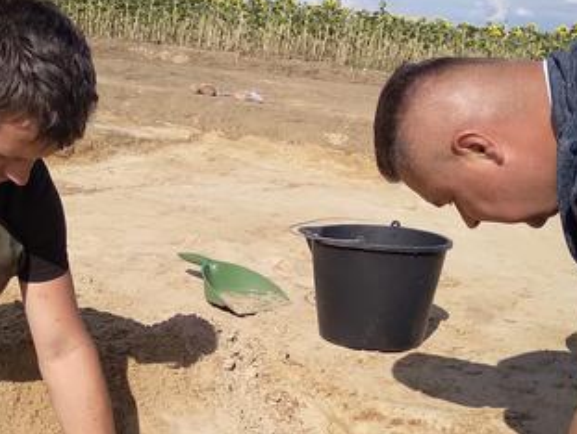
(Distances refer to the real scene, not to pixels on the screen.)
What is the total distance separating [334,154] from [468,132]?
6.33 metres

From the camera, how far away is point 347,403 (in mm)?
3414

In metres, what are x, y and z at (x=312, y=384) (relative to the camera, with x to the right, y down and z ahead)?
(0.09, 0.61, 3.52)

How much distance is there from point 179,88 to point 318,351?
9.24m

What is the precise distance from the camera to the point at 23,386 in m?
2.76

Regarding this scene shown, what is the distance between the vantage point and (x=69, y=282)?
252 centimetres

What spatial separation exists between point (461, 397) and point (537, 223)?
1.70 metres

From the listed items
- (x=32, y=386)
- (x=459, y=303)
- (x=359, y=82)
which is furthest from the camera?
(x=359, y=82)

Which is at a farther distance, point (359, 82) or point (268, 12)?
point (268, 12)

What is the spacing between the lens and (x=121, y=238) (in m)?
4.94

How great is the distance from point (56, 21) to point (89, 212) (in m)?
3.47

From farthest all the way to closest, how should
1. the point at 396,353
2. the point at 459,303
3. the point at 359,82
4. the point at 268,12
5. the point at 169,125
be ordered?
the point at 268,12, the point at 359,82, the point at 169,125, the point at 459,303, the point at 396,353

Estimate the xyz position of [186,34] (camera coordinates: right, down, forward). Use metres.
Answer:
(-2.24, -3.98, 21.26)

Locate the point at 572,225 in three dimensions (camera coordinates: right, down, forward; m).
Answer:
(0.52, 0.02, 1.83)

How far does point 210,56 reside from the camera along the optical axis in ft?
62.1

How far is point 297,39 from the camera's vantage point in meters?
21.1

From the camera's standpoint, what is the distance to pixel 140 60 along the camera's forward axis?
17.6 meters

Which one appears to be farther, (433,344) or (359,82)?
(359,82)

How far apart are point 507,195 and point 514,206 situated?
0.11 ft

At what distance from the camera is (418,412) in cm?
333

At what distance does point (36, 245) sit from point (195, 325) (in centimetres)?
100

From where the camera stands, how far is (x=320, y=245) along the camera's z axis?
12.7ft

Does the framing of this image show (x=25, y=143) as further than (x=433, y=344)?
No
